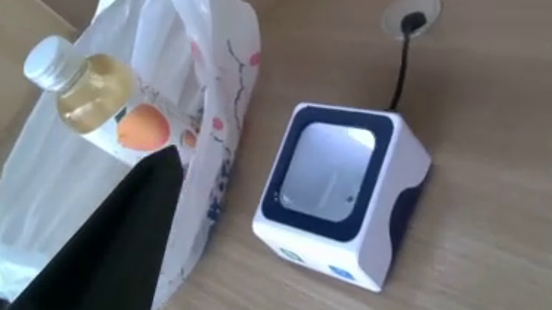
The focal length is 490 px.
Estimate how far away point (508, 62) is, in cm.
38.5
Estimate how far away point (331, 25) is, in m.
0.500
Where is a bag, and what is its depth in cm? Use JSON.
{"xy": [62, 169], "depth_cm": 47.5}
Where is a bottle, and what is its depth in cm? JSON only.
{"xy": [115, 111], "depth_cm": 37.4}
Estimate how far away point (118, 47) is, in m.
0.504
